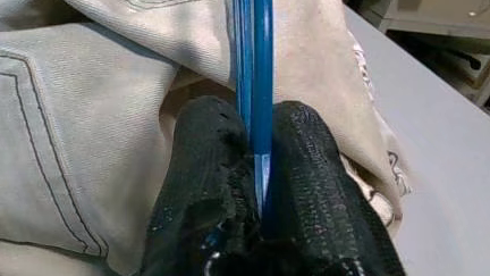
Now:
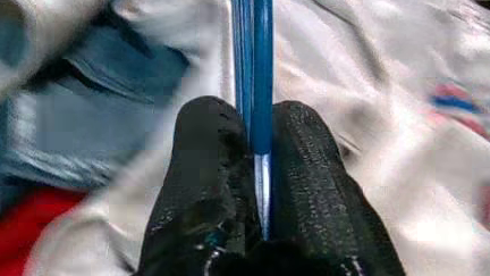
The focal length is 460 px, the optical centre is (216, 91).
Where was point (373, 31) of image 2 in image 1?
hidden
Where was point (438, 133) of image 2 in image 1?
hidden
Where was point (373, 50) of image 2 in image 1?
hidden
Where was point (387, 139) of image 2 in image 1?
hidden
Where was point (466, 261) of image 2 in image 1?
out of view
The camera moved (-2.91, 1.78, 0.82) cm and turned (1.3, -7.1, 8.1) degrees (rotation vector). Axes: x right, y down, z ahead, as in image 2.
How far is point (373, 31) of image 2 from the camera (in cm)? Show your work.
In image 1: hidden, so can't triangulate
Estimated depth ≈ 27.7 cm
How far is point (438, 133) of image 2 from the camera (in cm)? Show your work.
In image 1: hidden, so can't triangulate
Estimated depth ≈ 24.8 cm
